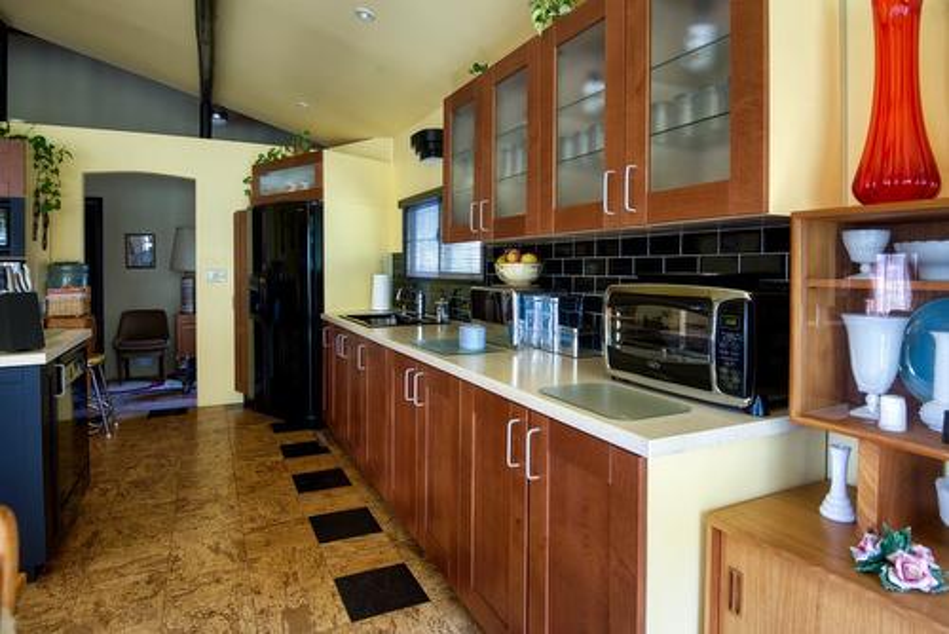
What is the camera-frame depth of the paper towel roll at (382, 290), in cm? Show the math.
Opposite edges: (382, 273), (380, 311)
Real size across the line of sight ≈ 29.5 cm
Apparent size = √((382 − 380)² + (311 − 273)²) = 38 px
Focal length ≈ 570 px
Distance = focal length × real size / apparent size = 570 × 29.5 / 38 = 442.5 cm
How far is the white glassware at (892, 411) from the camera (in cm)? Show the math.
Opposite edges: (892, 394), (892, 432)
Real size across the line of sight ≈ 7.3 cm
Apparent size = 432 − 394 = 38 px
Distance = focal length × real size / apparent size = 570 × 7.3 / 38 = 109.5 cm
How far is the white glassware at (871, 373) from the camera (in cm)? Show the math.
Opposite edges: (875, 314), (869, 420)
Real size across the line of sight ≈ 21.7 cm
Apparent size = √((875 − 869)² + (420 − 314)²) = 106 px
Distance = focal length × real size / apparent size = 570 × 21.7 / 106 = 116.7 cm
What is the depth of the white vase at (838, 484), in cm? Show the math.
Opposite edges: (832, 443), (837, 523)
Real size across the line of sight ≈ 17.1 cm
Apparent size = √((837 − 832)² + (523 − 443)²) = 80 px
Distance = focal length × real size / apparent size = 570 × 17.1 / 80 = 121.8 cm
